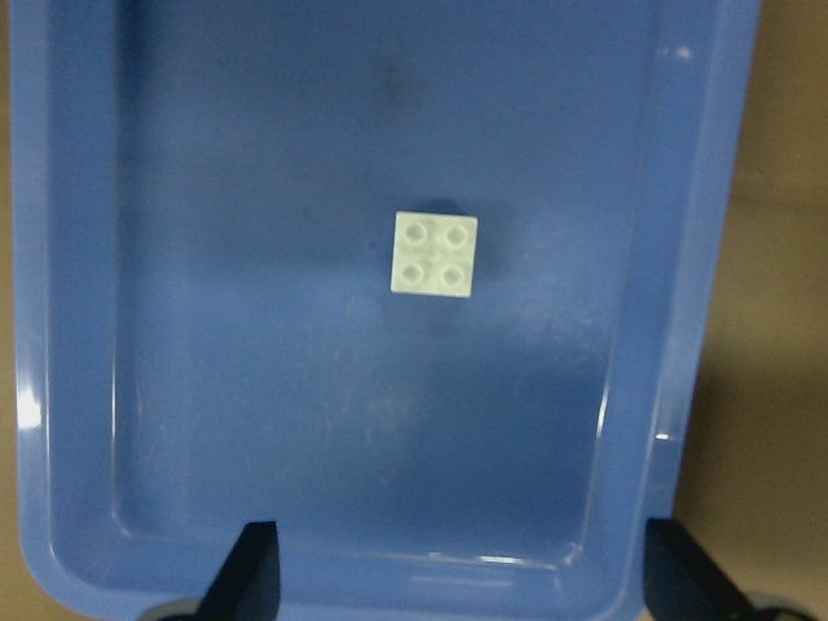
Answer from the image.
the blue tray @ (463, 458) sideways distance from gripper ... 1.0 cm right
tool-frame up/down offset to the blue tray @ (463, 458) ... 2.5 cm down
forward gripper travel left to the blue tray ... 12.4 cm
